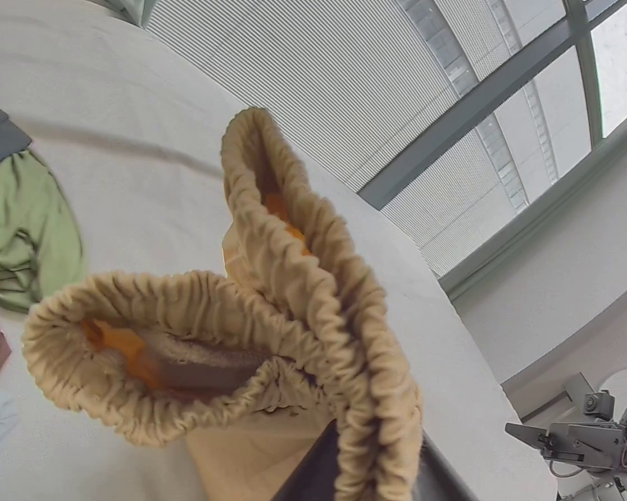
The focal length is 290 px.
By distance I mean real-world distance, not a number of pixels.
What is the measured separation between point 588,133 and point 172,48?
8.128 ft

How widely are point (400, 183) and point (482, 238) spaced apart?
926 millimetres

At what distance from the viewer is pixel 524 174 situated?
156.2 centimetres

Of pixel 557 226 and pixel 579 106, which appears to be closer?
pixel 579 106

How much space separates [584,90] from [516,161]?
0.713 meters

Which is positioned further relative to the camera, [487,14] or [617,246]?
[617,246]

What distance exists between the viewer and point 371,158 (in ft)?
4.564

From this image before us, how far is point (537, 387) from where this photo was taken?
1797mm

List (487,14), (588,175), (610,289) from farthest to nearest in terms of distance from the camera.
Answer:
1. (588,175)
2. (610,289)
3. (487,14)

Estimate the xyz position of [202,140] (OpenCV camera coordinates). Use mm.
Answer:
(-222, -215, 552)

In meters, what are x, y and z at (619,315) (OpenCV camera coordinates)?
(2.417, 0.499, 1.490)

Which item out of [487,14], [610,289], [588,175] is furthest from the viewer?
[588,175]

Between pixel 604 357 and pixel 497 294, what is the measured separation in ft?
3.808

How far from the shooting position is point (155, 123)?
1.524ft

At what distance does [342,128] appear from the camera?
4.076ft

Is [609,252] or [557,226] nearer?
[609,252]

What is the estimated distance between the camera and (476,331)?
5.890 ft

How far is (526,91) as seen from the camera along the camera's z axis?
118.5cm

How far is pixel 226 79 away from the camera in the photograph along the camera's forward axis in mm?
988

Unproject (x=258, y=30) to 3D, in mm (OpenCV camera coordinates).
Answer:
(-221, -771, 900)

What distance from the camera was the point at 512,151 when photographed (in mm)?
1425

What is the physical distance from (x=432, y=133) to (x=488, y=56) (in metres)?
0.497

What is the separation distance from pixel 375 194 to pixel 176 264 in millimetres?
1268
